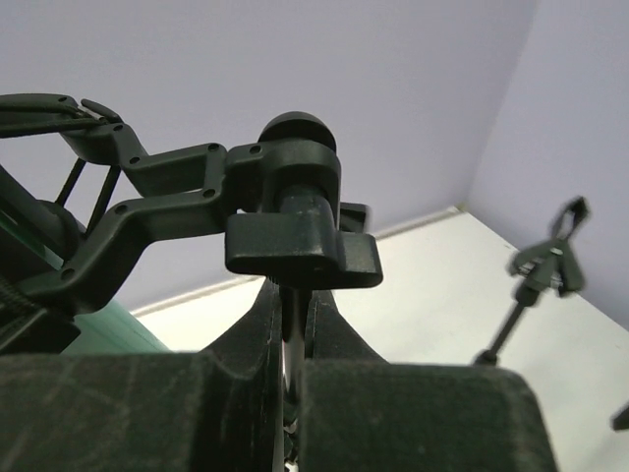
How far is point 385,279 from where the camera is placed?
68.9 centimetres

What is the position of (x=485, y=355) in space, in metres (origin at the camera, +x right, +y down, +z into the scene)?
(0.175, 0.120, 0.400)

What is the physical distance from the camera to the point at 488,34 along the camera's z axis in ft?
2.08

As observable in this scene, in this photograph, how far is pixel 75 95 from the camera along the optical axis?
0.40 m

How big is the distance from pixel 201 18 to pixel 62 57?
0.478 ft

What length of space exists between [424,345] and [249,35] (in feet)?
1.60

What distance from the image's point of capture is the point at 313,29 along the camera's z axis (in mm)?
483

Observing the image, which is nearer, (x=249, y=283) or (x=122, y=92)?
(x=122, y=92)

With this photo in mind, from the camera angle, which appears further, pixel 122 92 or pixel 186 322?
pixel 186 322

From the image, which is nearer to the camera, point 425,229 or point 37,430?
point 37,430

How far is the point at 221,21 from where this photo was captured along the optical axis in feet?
1.40

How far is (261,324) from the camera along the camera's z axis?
98 millimetres

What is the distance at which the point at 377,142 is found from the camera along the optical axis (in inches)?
25.86

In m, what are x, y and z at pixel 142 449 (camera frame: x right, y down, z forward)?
(-0.013, 0.016, 0.029)

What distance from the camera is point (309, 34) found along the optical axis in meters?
0.48

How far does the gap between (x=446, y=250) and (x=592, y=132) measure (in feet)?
1.02

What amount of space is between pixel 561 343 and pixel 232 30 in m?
0.65

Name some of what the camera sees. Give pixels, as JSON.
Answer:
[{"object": "black knob", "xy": [301, 246]}]
